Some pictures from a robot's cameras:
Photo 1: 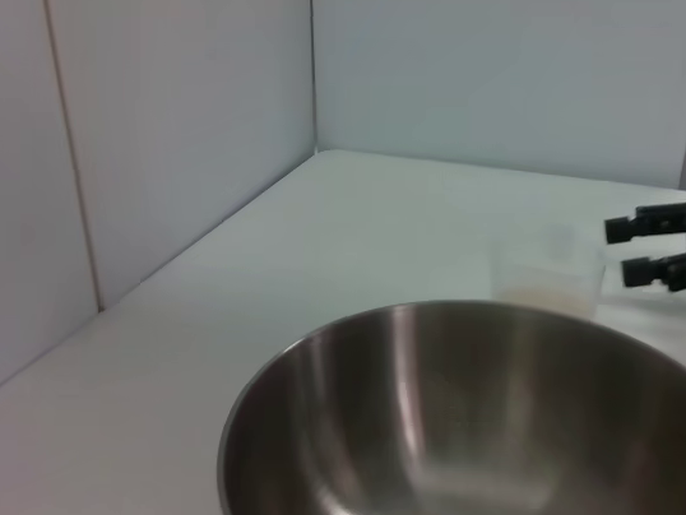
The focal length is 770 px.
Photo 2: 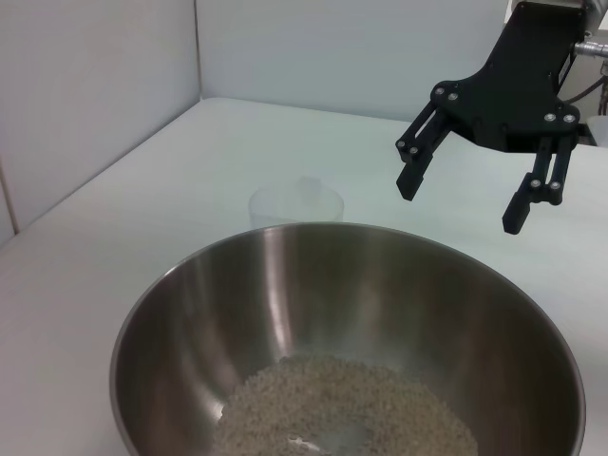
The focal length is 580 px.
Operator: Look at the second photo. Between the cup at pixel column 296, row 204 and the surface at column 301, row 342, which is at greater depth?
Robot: The cup at pixel column 296, row 204, by depth.
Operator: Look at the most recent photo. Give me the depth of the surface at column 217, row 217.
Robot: Around 560 mm.
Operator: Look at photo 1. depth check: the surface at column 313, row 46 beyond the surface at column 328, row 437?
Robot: yes
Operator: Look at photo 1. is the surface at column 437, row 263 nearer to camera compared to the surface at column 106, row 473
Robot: no
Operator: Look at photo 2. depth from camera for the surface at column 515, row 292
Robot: I'd estimate 323 mm.
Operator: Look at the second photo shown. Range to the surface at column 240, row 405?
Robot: Maybe 354 mm.
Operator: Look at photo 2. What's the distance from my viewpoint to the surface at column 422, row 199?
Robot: Its depth is about 596 mm.
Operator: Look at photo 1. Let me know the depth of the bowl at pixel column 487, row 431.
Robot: I'd say 428 mm.
